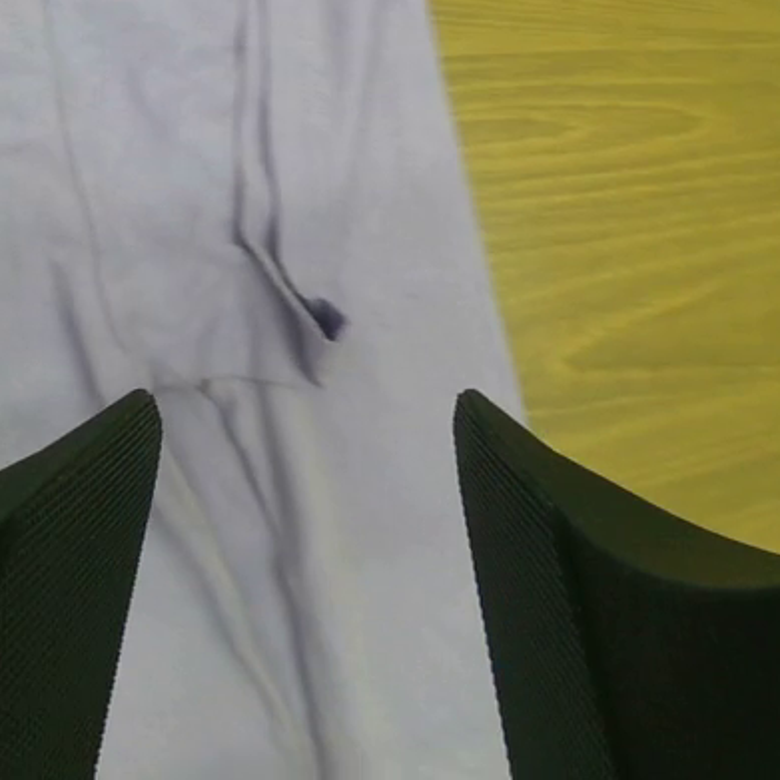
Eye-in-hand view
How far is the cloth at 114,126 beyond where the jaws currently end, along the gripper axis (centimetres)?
roughly 12.9 cm
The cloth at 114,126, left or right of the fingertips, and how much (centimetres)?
left 6.7 cm
